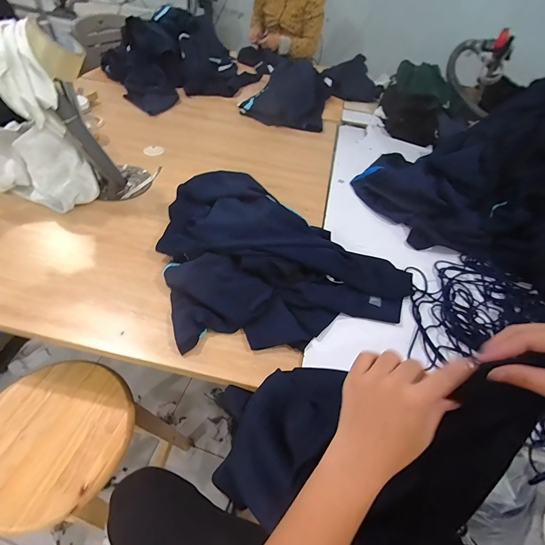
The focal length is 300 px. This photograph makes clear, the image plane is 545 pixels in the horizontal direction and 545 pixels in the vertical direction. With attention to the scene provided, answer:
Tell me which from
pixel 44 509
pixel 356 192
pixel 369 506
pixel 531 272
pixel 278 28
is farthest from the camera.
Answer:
pixel 278 28

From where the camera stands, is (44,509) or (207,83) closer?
(44,509)

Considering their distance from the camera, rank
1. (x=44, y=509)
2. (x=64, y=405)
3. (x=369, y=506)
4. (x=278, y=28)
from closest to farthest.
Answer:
1. (x=369, y=506)
2. (x=44, y=509)
3. (x=64, y=405)
4. (x=278, y=28)

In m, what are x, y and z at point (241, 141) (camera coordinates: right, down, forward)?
(-0.118, -0.490, 1.136)

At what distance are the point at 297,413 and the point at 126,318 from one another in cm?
38.1

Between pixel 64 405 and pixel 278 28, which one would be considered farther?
pixel 278 28

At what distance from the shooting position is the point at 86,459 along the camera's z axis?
567 millimetres

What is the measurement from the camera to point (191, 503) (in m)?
0.475

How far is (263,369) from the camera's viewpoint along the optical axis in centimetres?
55.2

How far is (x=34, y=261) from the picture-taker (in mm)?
664

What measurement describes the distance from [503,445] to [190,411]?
1.113 metres

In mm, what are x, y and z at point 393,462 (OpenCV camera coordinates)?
(105, 165, 262)

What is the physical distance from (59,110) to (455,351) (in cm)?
100.3

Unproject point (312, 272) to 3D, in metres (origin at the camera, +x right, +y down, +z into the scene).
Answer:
(0.083, 0.000, 0.625)

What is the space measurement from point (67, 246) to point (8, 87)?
33.3 cm

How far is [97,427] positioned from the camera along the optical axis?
1.975 feet

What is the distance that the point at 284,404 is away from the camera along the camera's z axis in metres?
0.435

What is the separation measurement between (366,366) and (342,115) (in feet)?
4.522

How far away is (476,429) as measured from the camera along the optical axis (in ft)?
1.005

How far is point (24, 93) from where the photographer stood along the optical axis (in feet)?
2.055

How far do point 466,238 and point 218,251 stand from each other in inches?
24.61

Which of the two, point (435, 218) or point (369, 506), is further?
point (435, 218)

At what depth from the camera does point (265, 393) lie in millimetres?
461
